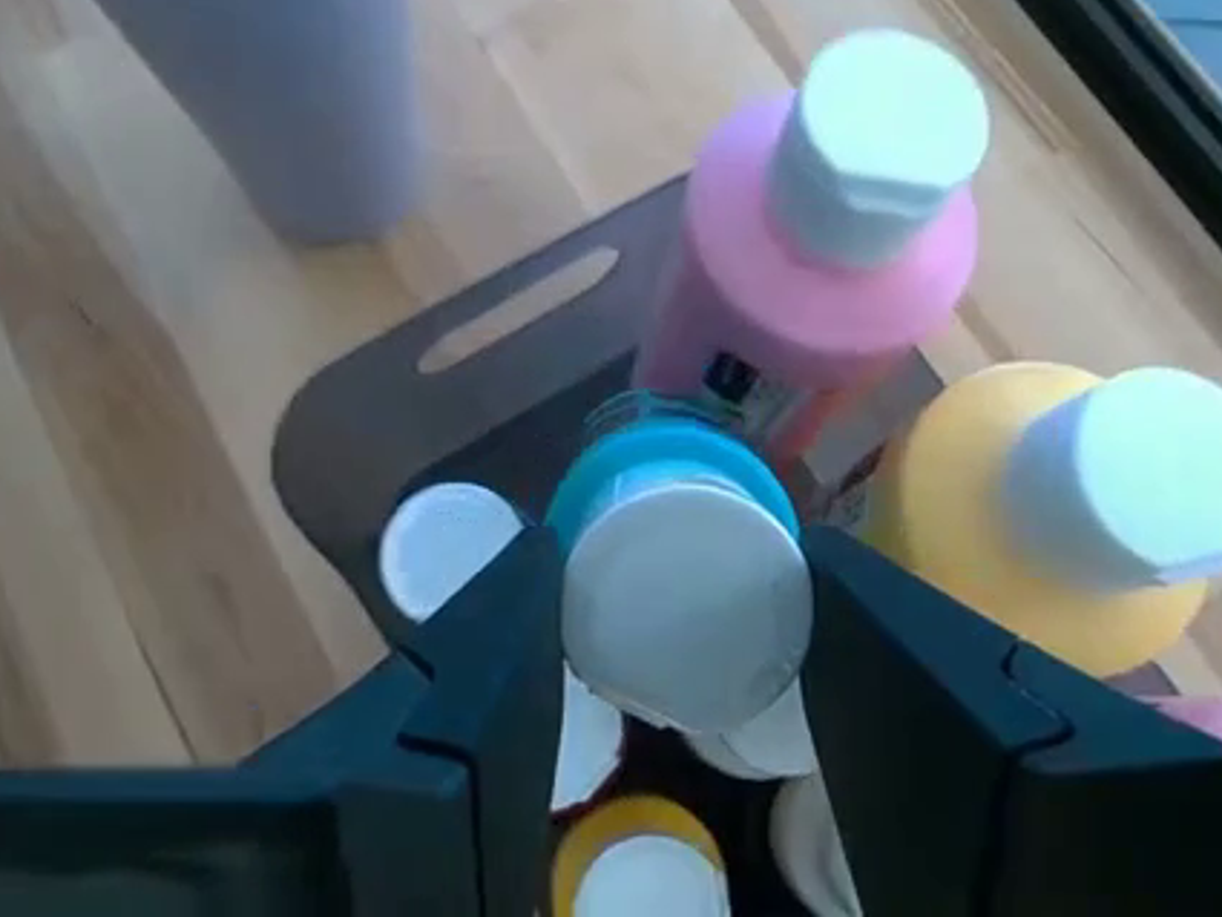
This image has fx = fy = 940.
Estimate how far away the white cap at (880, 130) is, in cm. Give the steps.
Actual size ≈ 3.3 cm
Edge pixels: (785, 226), (954, 57)
Size in pixels = sqrt((954 - 785)^2 + (226 - 57)^2) = 239 px
Depth = focal length * actual size / size in pixels = 940 * 3.3 / 239 = 13.0 cm
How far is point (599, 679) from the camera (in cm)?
9.7
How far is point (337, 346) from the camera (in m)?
0.288
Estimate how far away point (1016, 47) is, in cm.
33.8
